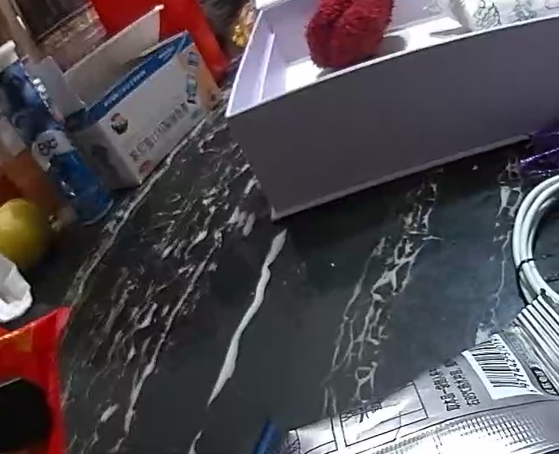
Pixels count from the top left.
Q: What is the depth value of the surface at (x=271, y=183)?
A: 225 millimeters or so.
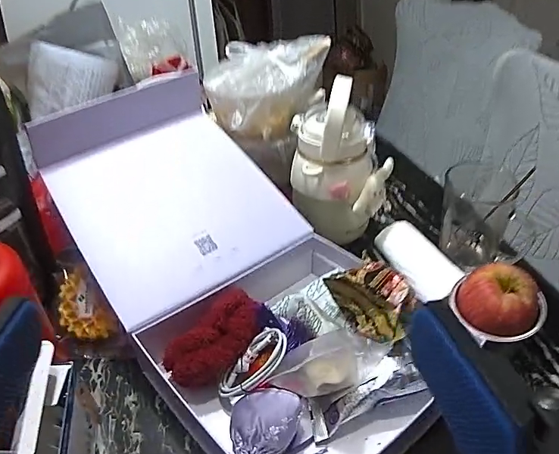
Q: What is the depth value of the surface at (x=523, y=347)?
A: 422 millimeters or so.
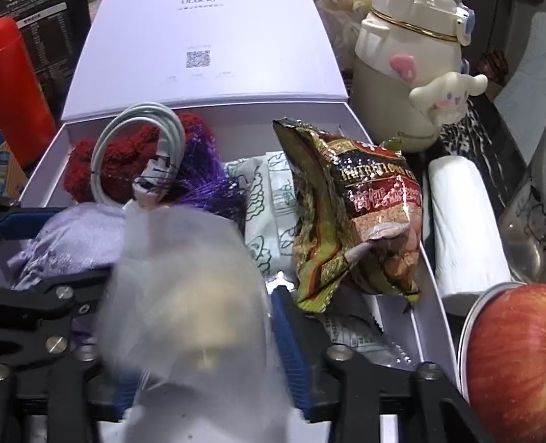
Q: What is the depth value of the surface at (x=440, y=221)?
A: 204 millimeters or so.
